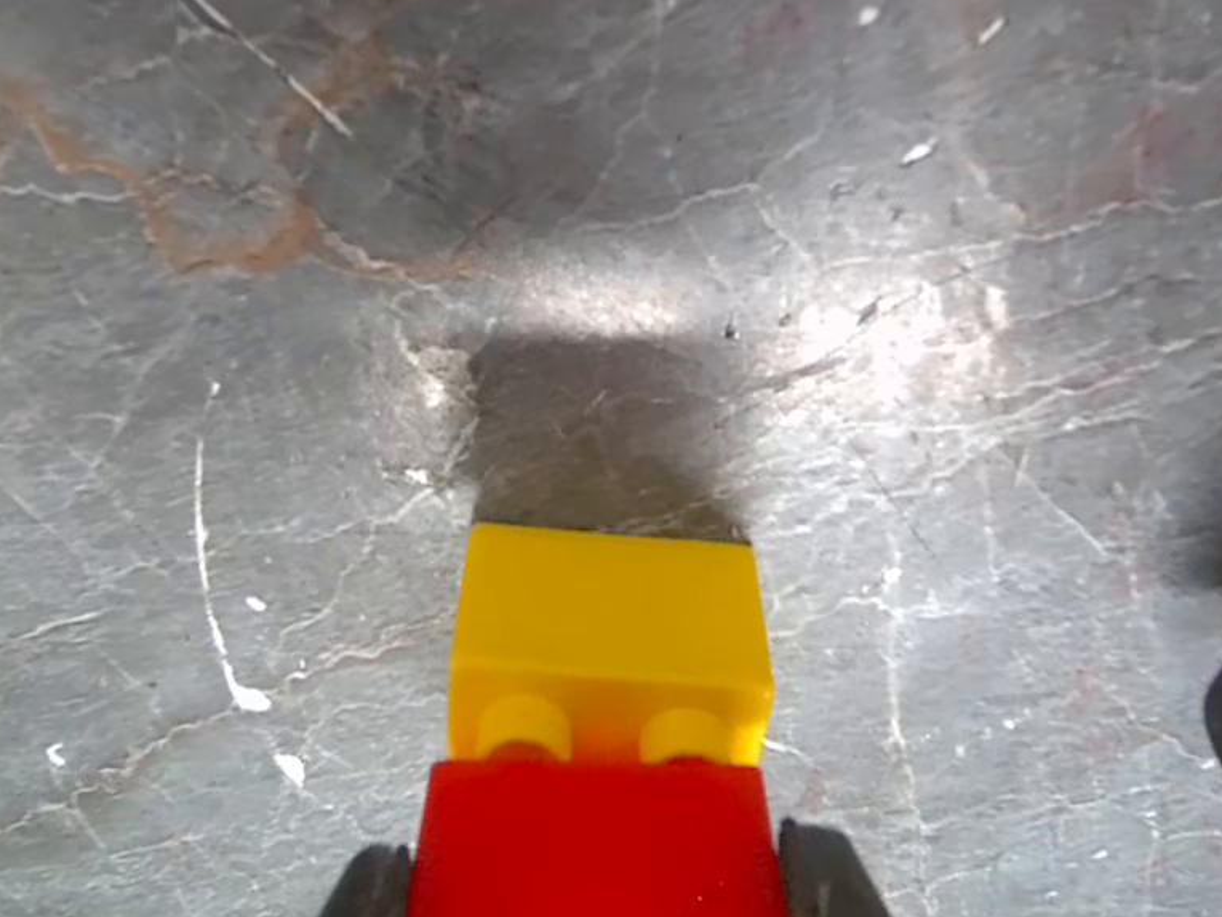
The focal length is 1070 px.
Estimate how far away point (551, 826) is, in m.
0.090
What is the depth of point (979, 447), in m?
0.113
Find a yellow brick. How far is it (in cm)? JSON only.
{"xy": [616, 636], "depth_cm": 10.6}
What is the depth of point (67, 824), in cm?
14.3
